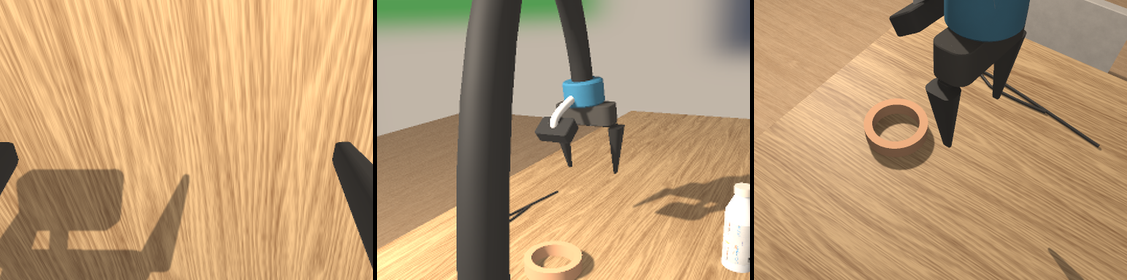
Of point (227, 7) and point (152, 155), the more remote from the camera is point (152, 155).
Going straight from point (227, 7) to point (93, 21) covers 0.09 m.
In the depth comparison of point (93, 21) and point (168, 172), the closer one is point (93, 21).
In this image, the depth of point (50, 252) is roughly 0.42 m.
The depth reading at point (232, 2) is 0.23 m.
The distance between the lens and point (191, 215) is 0.37 m.
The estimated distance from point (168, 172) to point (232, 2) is 0.16 m.
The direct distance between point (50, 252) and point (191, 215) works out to 0.16 m.
